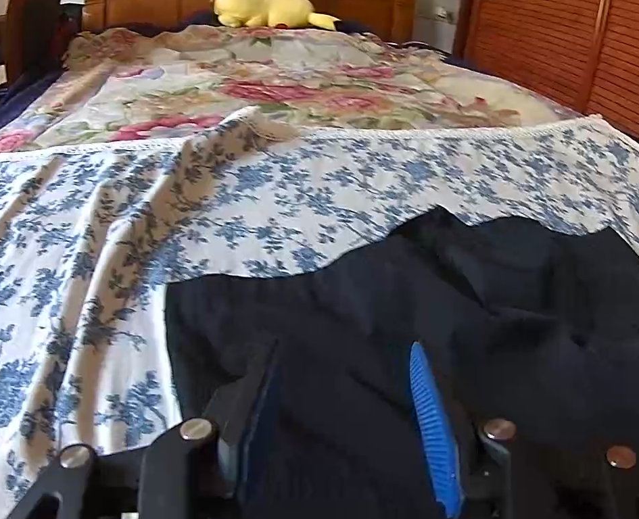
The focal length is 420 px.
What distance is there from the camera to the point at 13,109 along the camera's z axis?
0.69 meters

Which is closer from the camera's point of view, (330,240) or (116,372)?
(116,372)

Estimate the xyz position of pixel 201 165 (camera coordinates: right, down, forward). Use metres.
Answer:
(-0.148, -0.116, 0.498)

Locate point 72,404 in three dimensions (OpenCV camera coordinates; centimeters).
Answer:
(-15.4, 9.0, 21.3)

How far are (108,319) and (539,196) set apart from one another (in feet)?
1.76

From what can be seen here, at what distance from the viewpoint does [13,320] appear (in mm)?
260

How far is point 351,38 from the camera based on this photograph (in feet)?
4.51

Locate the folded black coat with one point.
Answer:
(525, 335)

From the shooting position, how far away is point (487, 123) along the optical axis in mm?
774

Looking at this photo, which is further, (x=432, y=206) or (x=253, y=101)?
(x=253, y=101)

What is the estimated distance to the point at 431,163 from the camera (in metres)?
0.58

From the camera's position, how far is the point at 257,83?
0.93 meters

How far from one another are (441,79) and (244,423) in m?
1.18

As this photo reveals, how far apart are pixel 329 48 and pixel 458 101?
583 millimetres

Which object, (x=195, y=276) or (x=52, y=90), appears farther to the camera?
(x=52, y=90)

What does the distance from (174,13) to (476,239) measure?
5.199 feet

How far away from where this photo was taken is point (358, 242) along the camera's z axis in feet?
1.31

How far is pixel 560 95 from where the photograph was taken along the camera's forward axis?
3.508 ft
